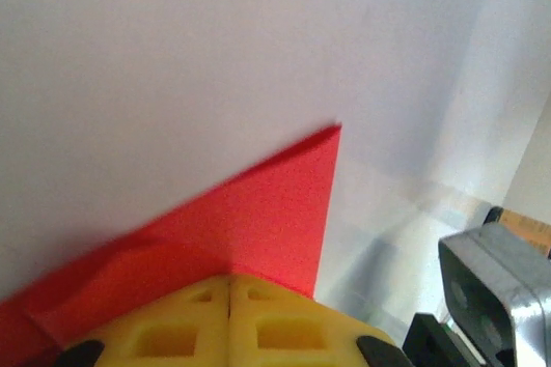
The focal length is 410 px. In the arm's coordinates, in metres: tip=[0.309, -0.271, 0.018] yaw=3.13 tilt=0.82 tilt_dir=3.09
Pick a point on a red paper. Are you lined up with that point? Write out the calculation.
Red paper: at (259, 224)
Going straight down, the gripper lands at: (222, 289)
Offset right in the picture ≈ 0.011 m
Offset up in the picture ≈ 0.014 m
Picture right, in the arm's axes = (cos(yaw), sin(yaw)) = (cos(3.13), sin(3.13)) = (-1.000, 0.012)
Picture up, in the arm's axes = (-sin(yaw), cos(yaw)) = (-0.012, -1.000)
Move = offset right × picture right + offset up × picture up = 0.011 × (-1.000, 0.012) + 0.014 × (-0.012, -1.000) = (-0.011, -0.014) m
Goal = tip + move = (0.309, -0.271) + (-0.011, -0.014) = (0.298, -0.285) m
Distance to move = √((-0.011)² + (-0.014)²) = 0.018 m
Lined up (within 0.02 m)? 0.018 < 0.02, so yes
